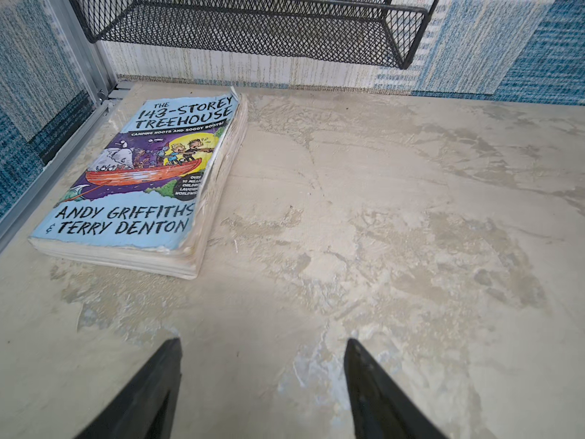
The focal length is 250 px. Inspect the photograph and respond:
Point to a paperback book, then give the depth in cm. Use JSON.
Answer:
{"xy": [136, 182], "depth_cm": 18.9}

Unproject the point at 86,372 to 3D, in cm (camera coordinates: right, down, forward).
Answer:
(-12.4, 8.6, 13.5)

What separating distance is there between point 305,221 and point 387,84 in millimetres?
311

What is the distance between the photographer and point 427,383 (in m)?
0.163

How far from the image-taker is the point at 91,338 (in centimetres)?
14.5

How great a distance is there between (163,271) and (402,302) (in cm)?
17.4

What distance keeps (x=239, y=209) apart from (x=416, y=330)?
0.524ft

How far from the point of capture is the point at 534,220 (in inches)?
10.25

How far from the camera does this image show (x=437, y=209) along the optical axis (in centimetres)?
25.2

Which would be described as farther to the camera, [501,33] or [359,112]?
[501,33]

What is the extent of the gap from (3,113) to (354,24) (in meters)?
0.414

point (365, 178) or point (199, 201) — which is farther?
point (365, 178)

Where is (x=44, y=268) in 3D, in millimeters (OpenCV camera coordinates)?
(-189, 35, 165)

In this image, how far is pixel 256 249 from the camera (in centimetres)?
20.0

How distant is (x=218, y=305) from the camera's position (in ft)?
0.557

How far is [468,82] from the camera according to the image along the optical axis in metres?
0.422

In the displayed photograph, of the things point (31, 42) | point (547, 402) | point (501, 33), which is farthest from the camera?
point (501, 33)

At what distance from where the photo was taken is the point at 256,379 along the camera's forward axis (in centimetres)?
14.8
